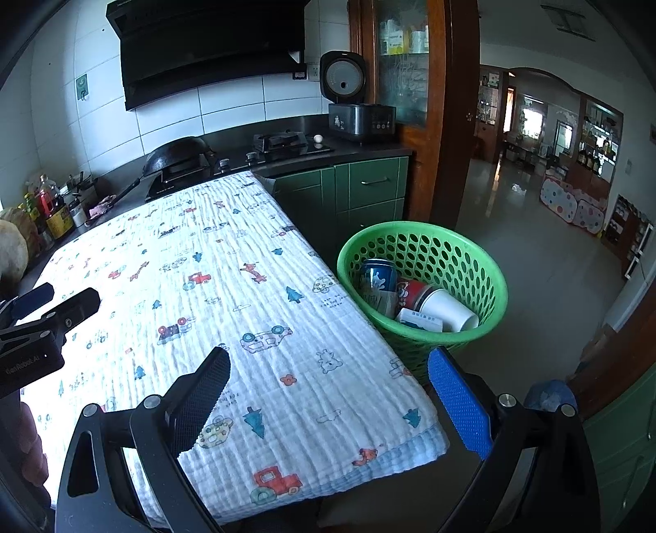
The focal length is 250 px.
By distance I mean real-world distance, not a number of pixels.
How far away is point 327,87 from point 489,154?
4484 mm

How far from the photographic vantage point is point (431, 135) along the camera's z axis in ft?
2.935

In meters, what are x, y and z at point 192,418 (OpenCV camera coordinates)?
(-0.047, 0.048, 0.069)

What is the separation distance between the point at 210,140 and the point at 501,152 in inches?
227.31

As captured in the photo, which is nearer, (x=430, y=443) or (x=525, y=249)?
(x=430, y=443)

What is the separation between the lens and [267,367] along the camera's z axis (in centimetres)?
22.7

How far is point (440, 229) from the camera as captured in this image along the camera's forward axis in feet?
1.433

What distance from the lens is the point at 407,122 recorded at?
102.1 cm

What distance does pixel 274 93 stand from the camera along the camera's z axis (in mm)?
1018

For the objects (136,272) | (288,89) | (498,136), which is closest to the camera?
(136,272)

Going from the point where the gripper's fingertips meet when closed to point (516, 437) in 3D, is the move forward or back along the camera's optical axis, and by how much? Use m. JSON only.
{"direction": "back", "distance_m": 0.083}

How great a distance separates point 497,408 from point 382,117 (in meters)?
1.166

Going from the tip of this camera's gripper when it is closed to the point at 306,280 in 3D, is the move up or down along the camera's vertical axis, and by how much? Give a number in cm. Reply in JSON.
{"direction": "up", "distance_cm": 3.5}

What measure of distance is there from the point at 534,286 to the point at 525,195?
92.44 inches

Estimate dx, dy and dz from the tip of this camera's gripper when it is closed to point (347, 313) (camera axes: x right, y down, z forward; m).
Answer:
(0.021, 0.001, 0.147)

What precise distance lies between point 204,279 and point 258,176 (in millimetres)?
529

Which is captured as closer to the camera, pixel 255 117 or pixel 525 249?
pixel 255 117

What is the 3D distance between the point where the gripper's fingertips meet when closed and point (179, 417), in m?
0.083

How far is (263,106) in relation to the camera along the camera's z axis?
104.2 cm

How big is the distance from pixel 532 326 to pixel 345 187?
4.384 feet

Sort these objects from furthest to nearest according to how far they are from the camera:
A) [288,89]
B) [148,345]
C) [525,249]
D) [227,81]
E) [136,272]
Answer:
[525,249] > [288,89] > [227,81] > [136,272] > [148,345]

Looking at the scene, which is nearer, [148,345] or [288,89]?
[148,345]

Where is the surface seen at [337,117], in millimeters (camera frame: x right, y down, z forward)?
(47, -744, 991)

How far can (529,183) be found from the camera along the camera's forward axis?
10.496 ft

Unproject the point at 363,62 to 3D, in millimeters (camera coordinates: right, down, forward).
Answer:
(190, -1128, 947)

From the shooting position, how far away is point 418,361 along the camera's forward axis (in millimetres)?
332

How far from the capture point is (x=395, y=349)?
314 mm
